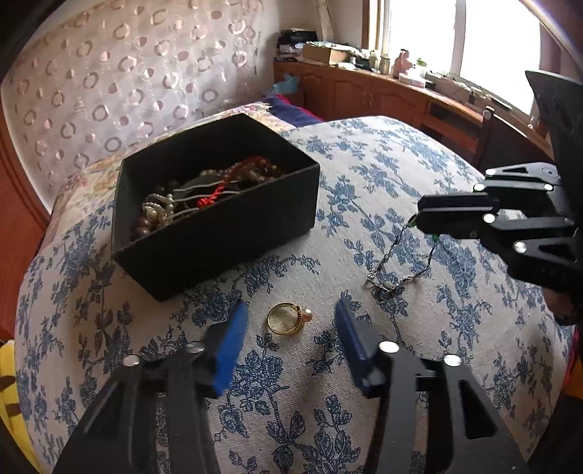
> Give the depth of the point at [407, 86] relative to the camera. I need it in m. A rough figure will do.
0.89
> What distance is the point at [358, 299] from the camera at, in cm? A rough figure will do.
14
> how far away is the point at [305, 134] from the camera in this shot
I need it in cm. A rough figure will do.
27
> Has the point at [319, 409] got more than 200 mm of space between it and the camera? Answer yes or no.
no
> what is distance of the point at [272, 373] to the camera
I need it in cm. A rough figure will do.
11
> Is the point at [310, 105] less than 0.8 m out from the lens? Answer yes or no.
no
